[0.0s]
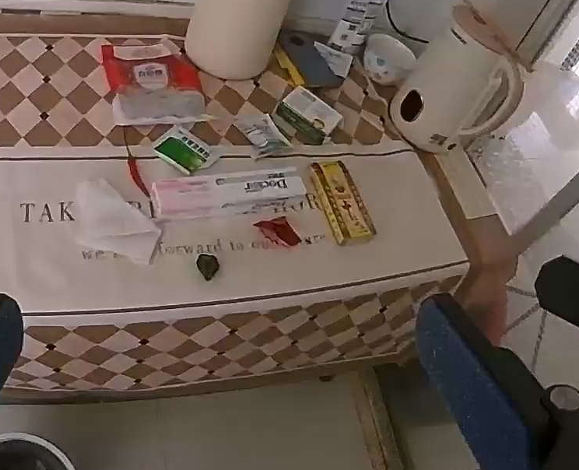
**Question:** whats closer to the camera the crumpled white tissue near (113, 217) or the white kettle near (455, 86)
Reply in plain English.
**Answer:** Out of the crumpled white tissue near (113, 217) and the white kettle near (455, 86), closest to the camera is the crumpled white tissue.

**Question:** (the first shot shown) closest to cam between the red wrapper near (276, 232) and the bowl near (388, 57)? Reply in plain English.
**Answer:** In the depth comparison of the red wrapper near (276, 232) and the bowl near (388, 57), the closer one is the red wrapper.

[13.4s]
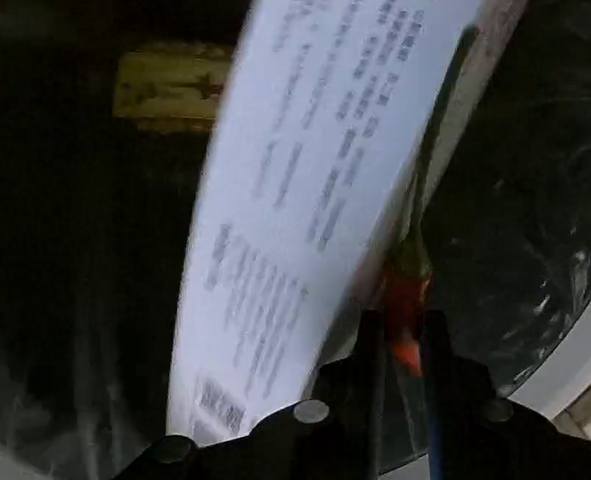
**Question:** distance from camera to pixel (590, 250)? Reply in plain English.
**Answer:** The distance between the lens and pixel (590, 250) is 14.0 cm.

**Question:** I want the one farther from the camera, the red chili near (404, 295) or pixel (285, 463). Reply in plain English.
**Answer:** Looking at the red chili near (404, 295) and pixel (285, 463), the one further back is the red chili near (404, 295).

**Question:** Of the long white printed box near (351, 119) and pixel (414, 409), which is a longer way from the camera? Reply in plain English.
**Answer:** Depth comparison of the long white printed box near (351, 119) and pixel (414, 409): the farther is pixel (414, 409).

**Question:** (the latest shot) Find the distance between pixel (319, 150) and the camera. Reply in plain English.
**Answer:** The scene depth at pixel (319, 150) is 10.0 cm.

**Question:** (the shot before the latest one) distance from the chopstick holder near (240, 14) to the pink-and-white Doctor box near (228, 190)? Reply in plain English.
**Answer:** In the real scene, the chopstick holder near (240, 14) and the pink-and-white Doctor box near (228, 190) are separated by 27.9 cm, point to point.

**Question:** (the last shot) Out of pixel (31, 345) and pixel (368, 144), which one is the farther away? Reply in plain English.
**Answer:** Of pixel (31, 345) and pixel (368, 144), the one farther from the camera is pixel (31, 345).

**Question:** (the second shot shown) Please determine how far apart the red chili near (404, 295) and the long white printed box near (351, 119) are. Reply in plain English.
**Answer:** The actual distance between the red chili near (404, 295) and the long white printed box near (351, 119) is close to 5.1 cm.

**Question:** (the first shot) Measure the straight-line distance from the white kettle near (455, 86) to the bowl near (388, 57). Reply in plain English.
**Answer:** The actual distance between the white kettle near (455, 86) and the bowl near (388, 57) is close to 21.0 cm.

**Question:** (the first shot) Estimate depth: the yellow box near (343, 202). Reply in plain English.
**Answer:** The distance from the camera to the yellow box near (343, 202) is 70.7 cm.

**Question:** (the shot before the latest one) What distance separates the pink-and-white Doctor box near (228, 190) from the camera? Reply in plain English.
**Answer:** The pink-and-white Doctor box near (228, 190) appears at a camera distance of 65.5 cm.

